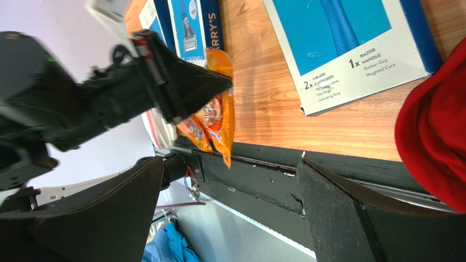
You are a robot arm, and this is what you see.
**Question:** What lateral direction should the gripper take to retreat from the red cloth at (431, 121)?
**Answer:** left

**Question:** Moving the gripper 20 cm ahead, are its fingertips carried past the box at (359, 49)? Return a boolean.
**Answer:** true

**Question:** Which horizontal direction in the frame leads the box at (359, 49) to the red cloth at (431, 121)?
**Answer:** right

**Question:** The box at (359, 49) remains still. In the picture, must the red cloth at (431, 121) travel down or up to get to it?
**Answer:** up

